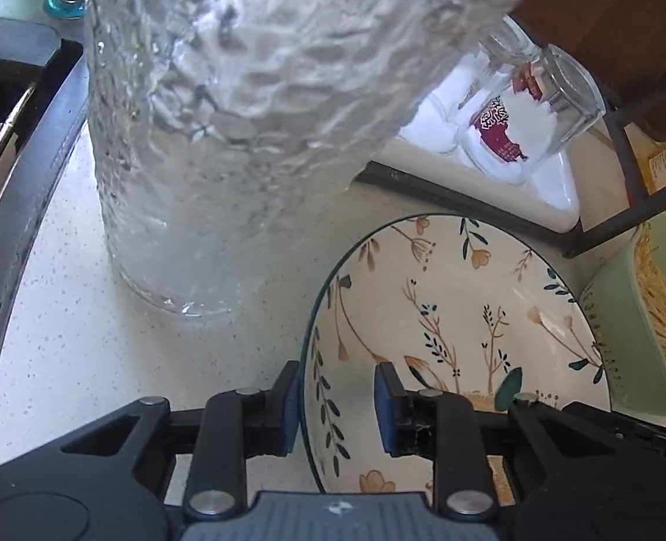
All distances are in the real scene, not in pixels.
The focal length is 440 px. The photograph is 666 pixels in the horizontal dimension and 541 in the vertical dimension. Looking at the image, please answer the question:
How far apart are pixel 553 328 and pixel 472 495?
19.4 centimetres

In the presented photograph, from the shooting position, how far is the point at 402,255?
198 millimetres

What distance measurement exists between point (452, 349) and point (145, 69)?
182 millimetres

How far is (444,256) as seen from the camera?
0.692 ft

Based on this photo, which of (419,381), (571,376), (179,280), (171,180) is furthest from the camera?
(571,376)

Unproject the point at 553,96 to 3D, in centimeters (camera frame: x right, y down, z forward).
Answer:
(12.7, -10.0, 21.5)

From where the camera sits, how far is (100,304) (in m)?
0.156

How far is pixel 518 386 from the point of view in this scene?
0.211 m

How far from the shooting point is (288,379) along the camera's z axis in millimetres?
120

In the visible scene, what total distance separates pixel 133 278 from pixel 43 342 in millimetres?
49

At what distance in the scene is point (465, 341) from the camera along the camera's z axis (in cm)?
20.8

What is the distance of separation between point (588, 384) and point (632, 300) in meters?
0.056

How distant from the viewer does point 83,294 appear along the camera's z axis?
0.154 m

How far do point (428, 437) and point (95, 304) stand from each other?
5.21 inches

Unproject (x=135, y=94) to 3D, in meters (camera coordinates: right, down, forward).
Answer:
(-0.034, -0.030, 0.065)

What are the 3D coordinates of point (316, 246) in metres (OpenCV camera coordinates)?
(-0.008, -0.011, 0.204)

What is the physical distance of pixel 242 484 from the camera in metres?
0.065

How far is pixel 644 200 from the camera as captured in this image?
0.735ft

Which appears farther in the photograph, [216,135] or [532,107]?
[532,107]

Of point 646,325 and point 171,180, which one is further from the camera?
point 646,325

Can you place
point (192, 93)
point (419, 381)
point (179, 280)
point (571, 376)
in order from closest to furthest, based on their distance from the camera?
point (192, 93), point (179, 280), point (419, 381), point (571, 376)

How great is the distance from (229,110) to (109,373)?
127 mm

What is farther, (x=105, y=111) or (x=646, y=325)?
(x=646, y=325)
